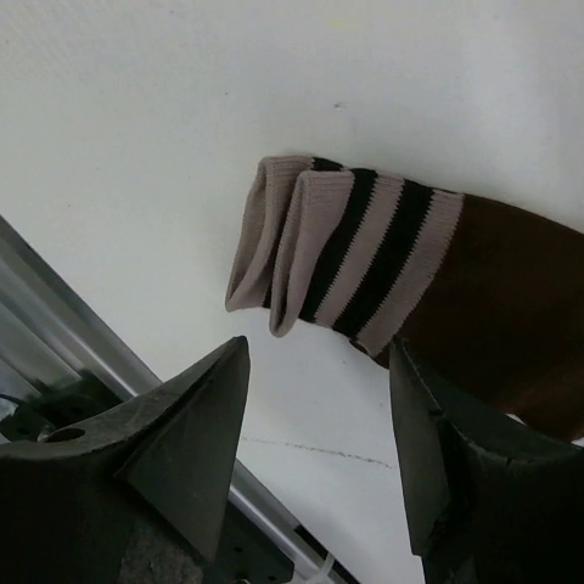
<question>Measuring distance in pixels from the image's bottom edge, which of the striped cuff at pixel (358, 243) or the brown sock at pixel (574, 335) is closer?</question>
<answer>the brown sock</answer>
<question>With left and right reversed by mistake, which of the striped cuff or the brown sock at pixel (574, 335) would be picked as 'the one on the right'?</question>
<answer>the striped cuff</answer>
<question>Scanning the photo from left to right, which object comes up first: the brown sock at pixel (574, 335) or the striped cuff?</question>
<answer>the striped cuff</answer>
